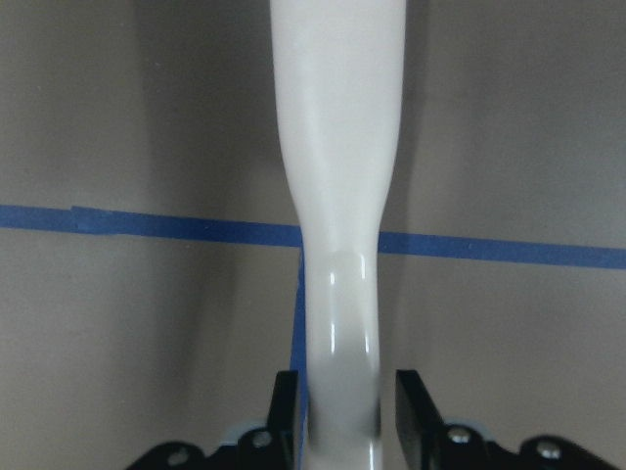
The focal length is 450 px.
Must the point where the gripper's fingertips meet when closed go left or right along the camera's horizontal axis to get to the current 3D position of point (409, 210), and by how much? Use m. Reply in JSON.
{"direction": "right", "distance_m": 0.029}

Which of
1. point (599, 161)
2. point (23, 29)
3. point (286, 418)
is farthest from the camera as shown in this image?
point (599, 161)

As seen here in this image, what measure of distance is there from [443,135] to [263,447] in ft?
0.459

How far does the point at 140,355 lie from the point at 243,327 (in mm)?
50

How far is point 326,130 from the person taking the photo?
12.6 cm

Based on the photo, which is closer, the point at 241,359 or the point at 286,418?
the point at 286,418

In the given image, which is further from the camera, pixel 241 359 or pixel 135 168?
pixel 241 359

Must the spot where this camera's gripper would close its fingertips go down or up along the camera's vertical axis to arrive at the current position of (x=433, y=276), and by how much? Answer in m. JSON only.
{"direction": "up", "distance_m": 0.040}

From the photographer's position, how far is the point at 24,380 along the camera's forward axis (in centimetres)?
20.9

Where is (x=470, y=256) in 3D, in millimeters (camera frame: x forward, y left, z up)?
(206, -69, -11)

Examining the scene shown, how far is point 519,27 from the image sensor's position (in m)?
0.181

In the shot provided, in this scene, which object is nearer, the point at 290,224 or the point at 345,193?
the point at 345,193

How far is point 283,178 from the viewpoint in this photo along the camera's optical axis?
191 millimetres

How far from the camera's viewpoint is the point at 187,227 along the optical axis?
0.638ft

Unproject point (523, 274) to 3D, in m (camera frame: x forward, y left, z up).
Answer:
(0.210, -0.095, -0.020)

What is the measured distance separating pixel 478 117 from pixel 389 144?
80mm

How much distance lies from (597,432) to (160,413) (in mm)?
225

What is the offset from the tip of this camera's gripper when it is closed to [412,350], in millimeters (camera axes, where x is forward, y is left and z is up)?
(57, -34, 3)

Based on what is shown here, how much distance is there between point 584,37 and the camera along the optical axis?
0.183 meters

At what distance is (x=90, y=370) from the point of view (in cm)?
20.9

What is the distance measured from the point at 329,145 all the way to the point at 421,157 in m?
0.077

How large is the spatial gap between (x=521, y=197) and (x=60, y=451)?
25.0 centimetres

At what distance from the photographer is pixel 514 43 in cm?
18.2

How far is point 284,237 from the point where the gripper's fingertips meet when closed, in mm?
74

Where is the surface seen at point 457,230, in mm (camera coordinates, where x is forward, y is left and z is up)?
(202, -62, 1)

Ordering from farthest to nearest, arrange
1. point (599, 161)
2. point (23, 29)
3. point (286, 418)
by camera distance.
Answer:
point (599, 161) → point (23, 29) → point (286, 418)

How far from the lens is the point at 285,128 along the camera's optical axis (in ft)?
0.438
